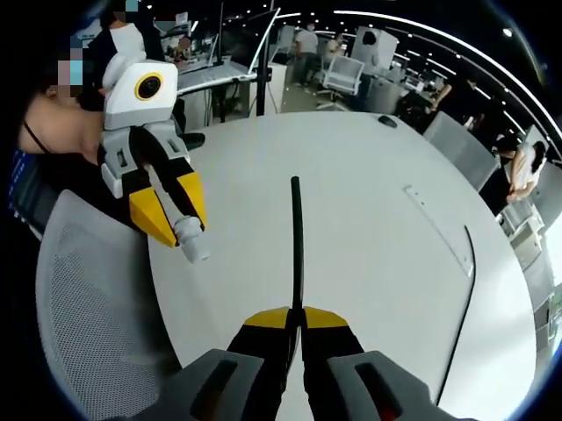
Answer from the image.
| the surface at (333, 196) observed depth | 36.4cm |
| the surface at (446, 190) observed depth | 47.6cm |
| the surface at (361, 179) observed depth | 41.2cm |
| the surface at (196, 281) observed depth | 23.1cm |
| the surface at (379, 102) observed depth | 256.7cm |
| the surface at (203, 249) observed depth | 11.5cm |
